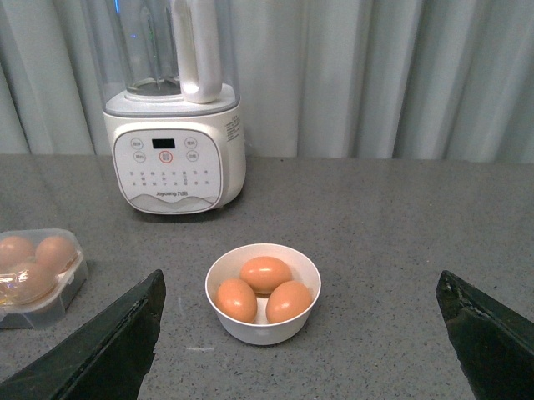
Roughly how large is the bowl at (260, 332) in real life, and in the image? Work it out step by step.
Actual span ≈ 11.7 cm
Edges: (217, 317), (314, 265)
Span in pixels = √((314 − 217)² + (317 − 265)²) = 110 px
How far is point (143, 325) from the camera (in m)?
0.084
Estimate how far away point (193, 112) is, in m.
0.442
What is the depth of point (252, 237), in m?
0.485
